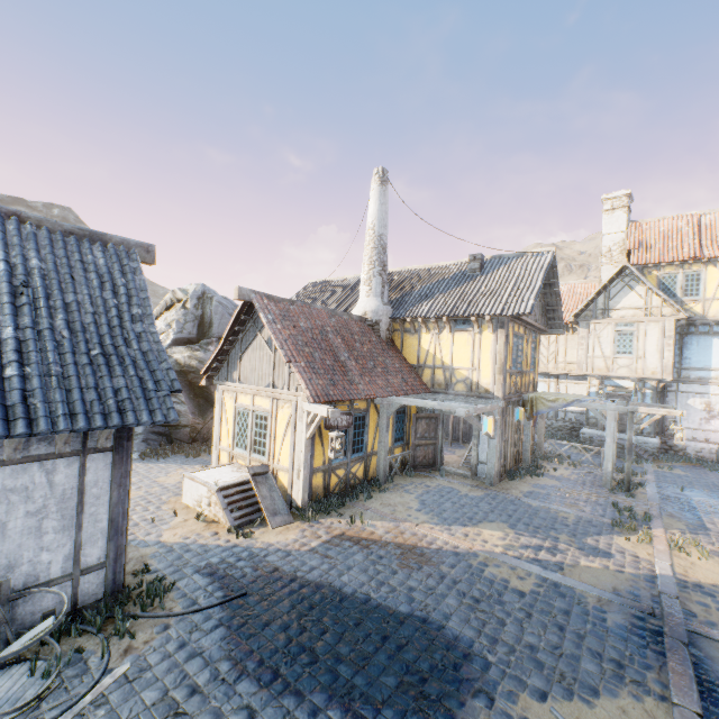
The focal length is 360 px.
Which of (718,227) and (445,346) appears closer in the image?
(445,346)

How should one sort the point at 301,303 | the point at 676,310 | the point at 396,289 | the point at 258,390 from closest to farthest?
the point at 258,390 → the point at 301,303 → the point at 396,289 → the point at 676,310

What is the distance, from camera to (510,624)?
569cm

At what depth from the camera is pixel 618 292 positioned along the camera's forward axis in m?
19.4

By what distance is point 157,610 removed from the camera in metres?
5.54

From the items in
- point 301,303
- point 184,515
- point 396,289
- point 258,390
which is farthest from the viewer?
point 396,289

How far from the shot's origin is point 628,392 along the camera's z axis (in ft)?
62.0

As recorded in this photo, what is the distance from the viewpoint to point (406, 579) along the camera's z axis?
672 centimetres

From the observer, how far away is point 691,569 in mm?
7660

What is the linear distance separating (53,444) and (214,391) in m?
10.7

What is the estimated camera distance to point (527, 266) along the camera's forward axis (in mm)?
14031

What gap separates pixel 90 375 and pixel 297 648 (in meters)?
4.72

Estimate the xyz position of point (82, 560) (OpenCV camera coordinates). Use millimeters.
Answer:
(-4113, 2979, 5340)

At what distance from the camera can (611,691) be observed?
15.0ft

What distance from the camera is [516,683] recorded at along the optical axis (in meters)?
4.61

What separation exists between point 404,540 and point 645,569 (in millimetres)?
5020

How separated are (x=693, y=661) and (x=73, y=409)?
30.4 feet

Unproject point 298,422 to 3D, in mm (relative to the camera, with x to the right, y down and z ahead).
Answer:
(-1599, 1658, 9391)

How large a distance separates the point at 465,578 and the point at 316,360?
630 cm

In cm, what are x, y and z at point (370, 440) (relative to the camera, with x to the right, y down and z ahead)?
(35, 264, 1166)

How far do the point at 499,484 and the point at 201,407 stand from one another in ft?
40.1

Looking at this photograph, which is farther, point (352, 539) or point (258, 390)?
point (258, 390)

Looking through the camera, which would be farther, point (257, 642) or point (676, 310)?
point (676, 310)
